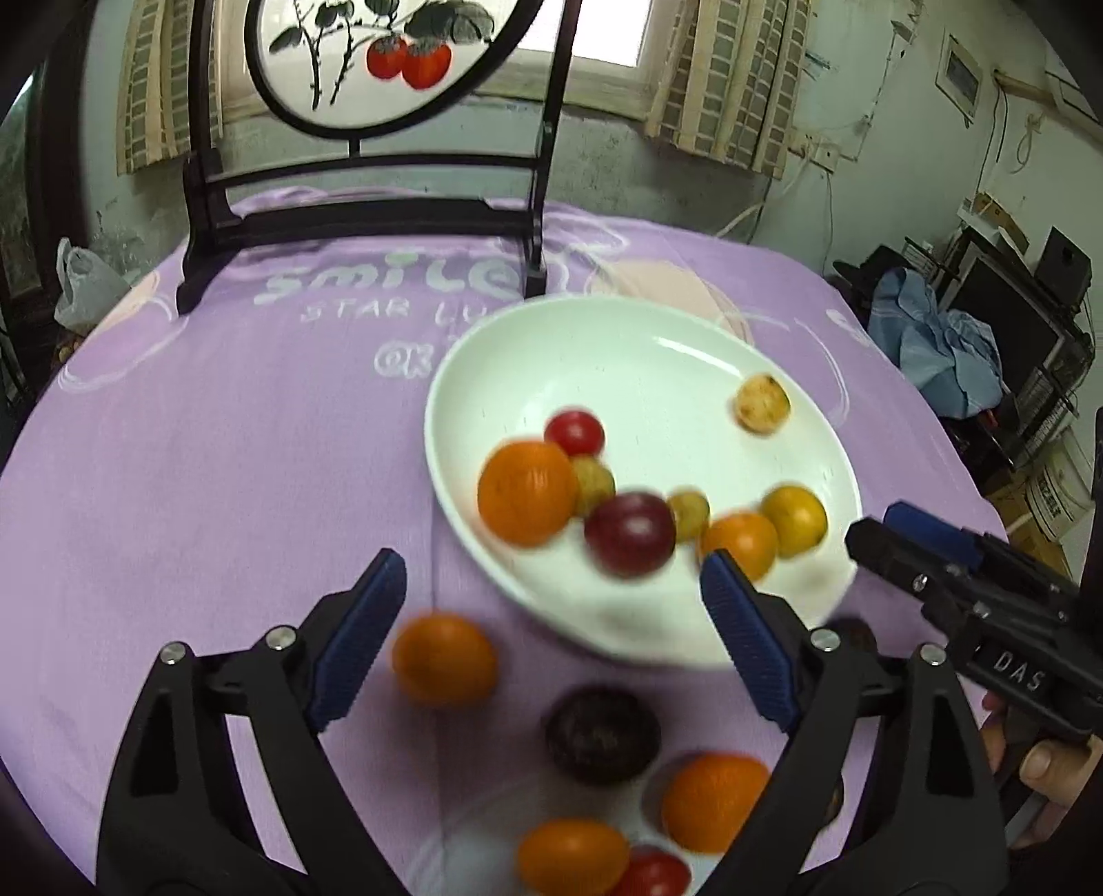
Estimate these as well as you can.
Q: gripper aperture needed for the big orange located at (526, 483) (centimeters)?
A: 4.1 cm wide.
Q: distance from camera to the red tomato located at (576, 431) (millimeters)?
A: It's about 204 mm away.
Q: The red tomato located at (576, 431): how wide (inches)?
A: roughly 1.1 in
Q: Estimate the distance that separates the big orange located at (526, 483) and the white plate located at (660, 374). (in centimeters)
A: The distance is about 16.3 cm.
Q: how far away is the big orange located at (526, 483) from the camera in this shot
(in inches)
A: Roughly 6.4 in.
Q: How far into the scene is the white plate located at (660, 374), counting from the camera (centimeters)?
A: Roughly 28.6 cm.
